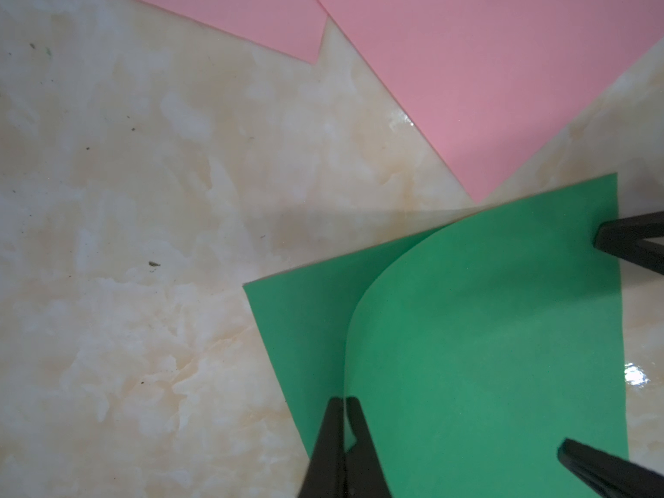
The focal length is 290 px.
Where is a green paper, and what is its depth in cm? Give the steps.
Location: (485, 358)
Edges: (346, 354), (622, 342)
Apparent size = sqrt((622 - 346)**2 + (354 - 342)**2) = 276 px
Actual size ~ 14.9 cm
Distance from the camera = focal length * actual size / apparent size = 290 * 14.9 / 276 = 15.7 cm
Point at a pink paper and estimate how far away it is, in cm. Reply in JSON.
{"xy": [284, 24], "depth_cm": 12.4}
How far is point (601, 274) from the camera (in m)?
0.145
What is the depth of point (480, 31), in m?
0.123
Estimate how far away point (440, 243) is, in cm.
14.3
